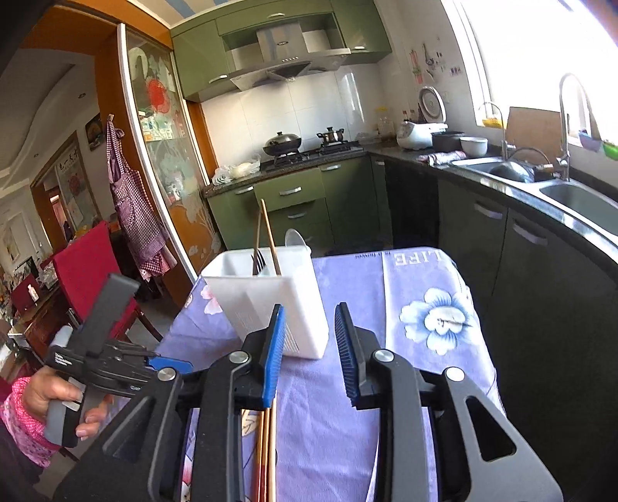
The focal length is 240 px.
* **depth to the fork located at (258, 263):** 0.31 m
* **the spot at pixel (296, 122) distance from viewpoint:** 1.95 m
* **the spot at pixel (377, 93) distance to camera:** 1.84 m
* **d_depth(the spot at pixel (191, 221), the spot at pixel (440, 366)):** 1.18 m
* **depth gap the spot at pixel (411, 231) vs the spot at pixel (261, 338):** 1.16 m
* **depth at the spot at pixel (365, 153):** 1.59 m
